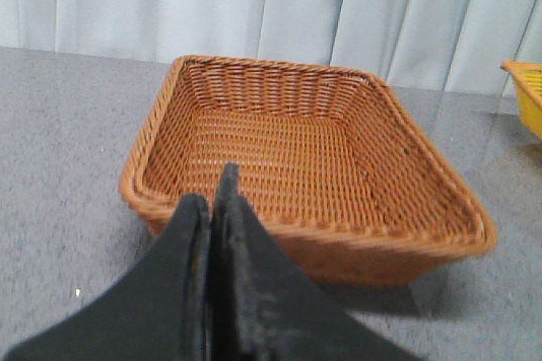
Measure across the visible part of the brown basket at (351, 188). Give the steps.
True span ≈ 25.8 cm
Edges: (146, 120), (489, 219)
Apparent span = √((489 − 146)² + (219 − 120)²) = 357 px
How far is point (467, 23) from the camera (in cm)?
76.1
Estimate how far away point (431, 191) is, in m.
0.385
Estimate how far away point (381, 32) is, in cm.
76.0
